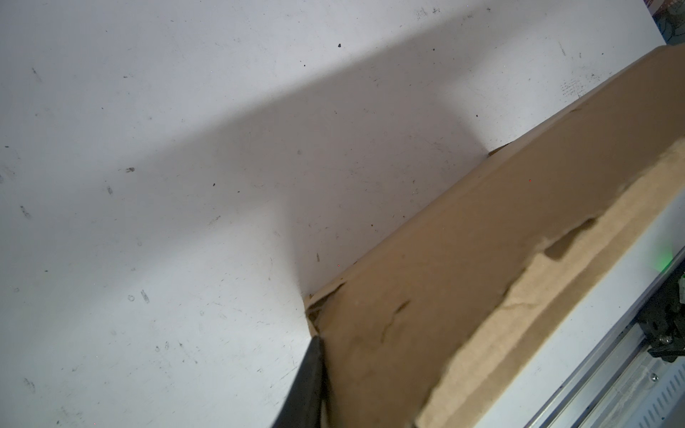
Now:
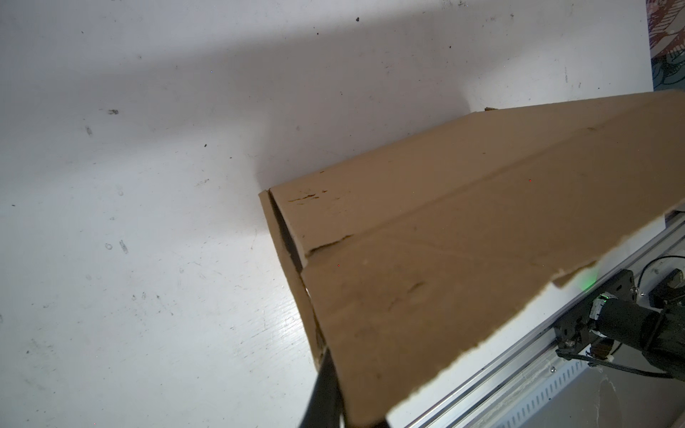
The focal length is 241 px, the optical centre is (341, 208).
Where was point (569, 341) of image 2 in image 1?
[663, 336]
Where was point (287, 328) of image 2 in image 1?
hidden
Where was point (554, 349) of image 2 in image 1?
[647, 349]
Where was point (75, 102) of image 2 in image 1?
[97, 168]
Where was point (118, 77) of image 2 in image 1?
[133, 139]
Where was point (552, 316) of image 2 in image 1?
[631, 309]
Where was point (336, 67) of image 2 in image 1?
[327, 90]
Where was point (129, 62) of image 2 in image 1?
[142, 125]
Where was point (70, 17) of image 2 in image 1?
[92, 98]
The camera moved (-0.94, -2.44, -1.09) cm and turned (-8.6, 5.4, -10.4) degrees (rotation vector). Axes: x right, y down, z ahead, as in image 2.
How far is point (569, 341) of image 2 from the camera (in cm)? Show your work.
In image 1: (663, 336)
Lens distortion: small, but non-square pixels can throw off triangulation
Depth: about 40.2 cm
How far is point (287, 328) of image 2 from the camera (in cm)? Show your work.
In image 1: hidden, so can't triangulate
Depth: about 26.7 cm
